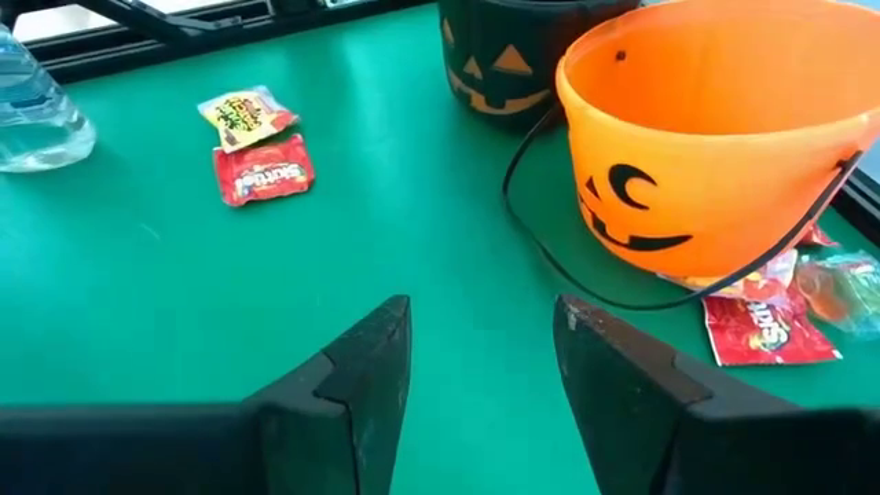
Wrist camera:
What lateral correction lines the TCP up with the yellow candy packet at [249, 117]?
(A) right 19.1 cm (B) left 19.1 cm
(B)
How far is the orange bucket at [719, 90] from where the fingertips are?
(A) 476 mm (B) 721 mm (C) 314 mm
(C)
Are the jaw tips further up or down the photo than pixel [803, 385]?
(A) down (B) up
(B)
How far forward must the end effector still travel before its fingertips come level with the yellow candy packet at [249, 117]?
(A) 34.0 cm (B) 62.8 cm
(A)
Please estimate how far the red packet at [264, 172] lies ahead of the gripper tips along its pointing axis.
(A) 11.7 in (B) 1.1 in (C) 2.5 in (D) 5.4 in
(A)
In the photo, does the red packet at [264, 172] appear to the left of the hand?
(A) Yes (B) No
(A)
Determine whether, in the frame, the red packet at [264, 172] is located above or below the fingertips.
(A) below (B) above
(B)
